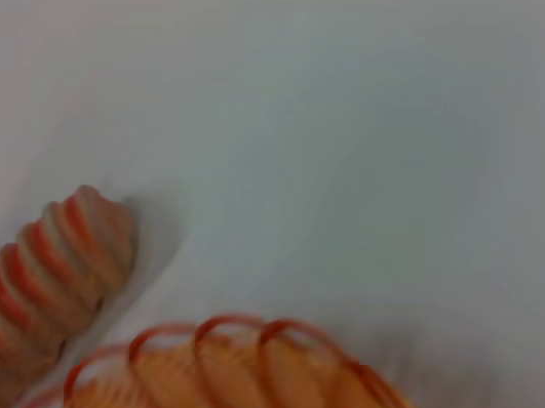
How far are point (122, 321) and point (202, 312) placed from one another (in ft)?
0.158

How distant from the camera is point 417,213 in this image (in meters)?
0.263

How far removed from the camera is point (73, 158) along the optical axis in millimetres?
394

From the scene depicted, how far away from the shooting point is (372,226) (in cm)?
27.0

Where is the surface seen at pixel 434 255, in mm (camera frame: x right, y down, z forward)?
(66, 21, 250)

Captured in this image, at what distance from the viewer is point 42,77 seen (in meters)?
0.451

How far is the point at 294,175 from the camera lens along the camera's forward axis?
0.304 metres

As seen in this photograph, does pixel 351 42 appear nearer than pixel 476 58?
No

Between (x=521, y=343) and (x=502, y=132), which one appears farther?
(x=502, y=132)

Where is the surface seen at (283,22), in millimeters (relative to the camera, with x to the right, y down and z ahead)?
(7, -103, 356)

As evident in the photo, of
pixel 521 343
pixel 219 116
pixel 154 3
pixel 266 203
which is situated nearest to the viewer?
pixel 521 343

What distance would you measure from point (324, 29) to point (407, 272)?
0.496 ft

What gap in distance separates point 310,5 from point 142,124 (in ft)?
0.395

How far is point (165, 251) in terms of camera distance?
323mm

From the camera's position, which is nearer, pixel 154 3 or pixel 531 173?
pixel 531 173

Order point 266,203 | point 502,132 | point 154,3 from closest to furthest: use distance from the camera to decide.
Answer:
1. point 502,132
2. point 266,203
3. point 154,3

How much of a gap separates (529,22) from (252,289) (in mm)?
173

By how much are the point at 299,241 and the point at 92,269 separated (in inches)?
4.07

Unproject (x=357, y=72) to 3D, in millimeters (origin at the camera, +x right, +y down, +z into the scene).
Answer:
(43, -66, 313)

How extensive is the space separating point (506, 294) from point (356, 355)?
6.3cm

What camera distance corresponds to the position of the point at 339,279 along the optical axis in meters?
0.267

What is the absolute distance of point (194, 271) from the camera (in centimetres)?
30.8

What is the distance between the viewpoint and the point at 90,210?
12.33 inches
